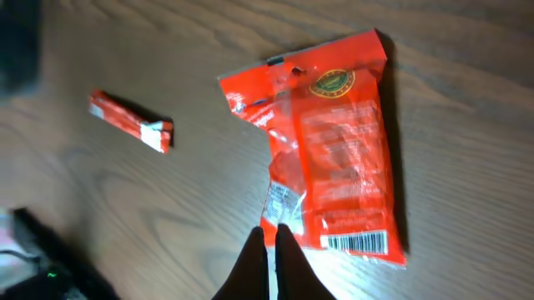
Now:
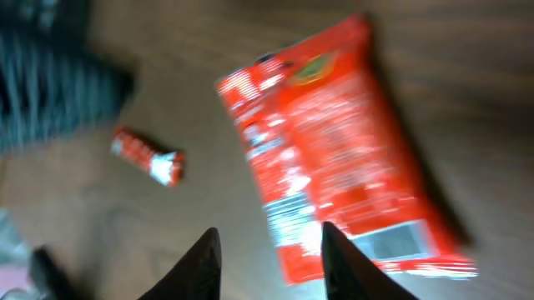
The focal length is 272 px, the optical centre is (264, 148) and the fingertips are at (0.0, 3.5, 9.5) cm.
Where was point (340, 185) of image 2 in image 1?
[334, 194]
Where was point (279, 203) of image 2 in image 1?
[281, 195]
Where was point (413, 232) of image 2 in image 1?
[376, 238]
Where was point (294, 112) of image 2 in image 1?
[306, 123]
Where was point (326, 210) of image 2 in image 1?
[317, 211]
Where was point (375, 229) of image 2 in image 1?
[352, 232]
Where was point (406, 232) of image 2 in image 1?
[372, 237]
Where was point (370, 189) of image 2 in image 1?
[357, 203]
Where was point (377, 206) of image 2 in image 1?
[357, 216]
